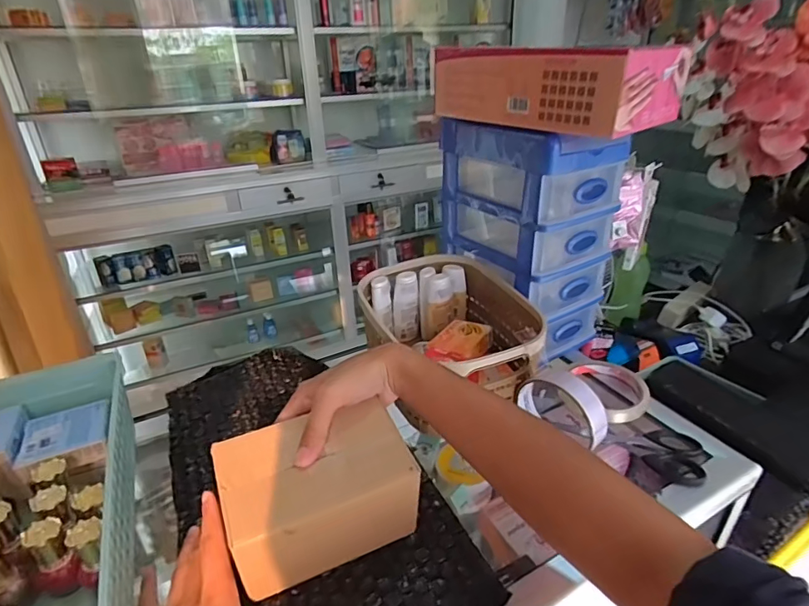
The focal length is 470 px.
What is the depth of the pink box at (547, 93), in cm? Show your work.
Endpoints: (434, 93), (683, 91)
Physical size: about 25.0 cm
Size in pixels = sqrt((683 - 434)^2 + (93 - 91)^2) = 249 px
Depth = focal length * physical size / size in pixels = 470 * 25.0 / 249 = 47.2 cm
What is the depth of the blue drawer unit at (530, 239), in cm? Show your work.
Endpoints: (547, 133), (547, 359)
Physical size: about 27.8 cm
Size in pixels = 359 - 133 = 226 px
Depth = focal length * physical size / size in pixels = 470 * 27.8 / 226 = 57.8 cm
